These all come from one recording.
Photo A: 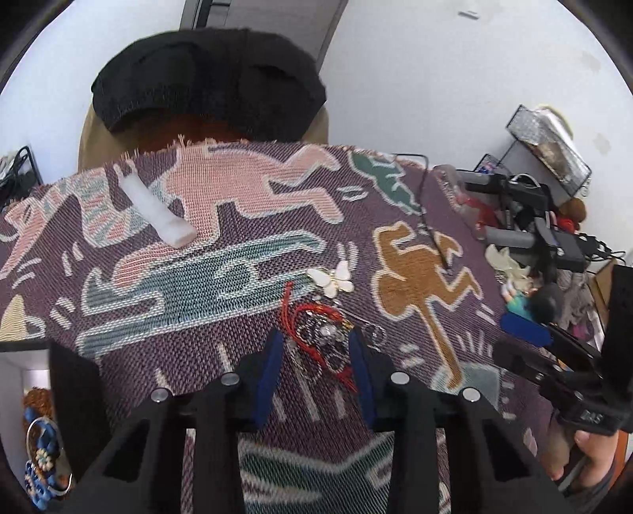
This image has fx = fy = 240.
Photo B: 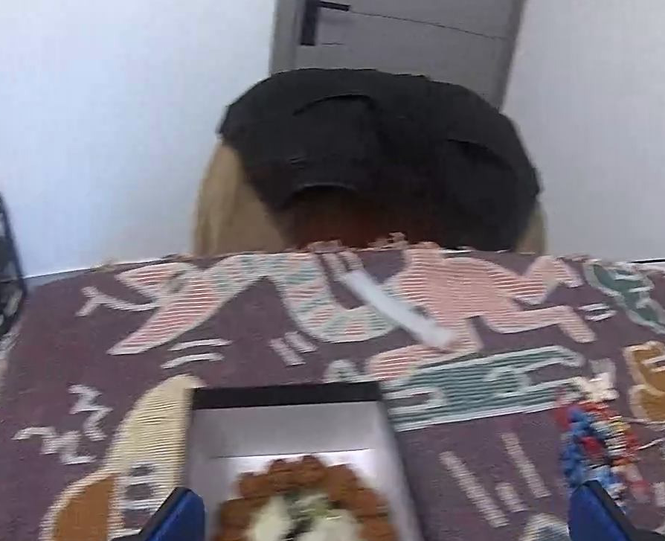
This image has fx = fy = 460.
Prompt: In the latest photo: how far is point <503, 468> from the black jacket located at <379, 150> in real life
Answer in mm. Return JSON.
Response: {"value_mm": 462}

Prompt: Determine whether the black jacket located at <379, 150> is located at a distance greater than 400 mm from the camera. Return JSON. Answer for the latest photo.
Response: {"value": true}

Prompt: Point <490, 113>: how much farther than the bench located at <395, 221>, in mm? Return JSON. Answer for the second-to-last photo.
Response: {"value_mm": 233}

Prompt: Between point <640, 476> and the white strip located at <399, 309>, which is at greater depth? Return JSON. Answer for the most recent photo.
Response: {"value": "white strip located at <399, 309>"}

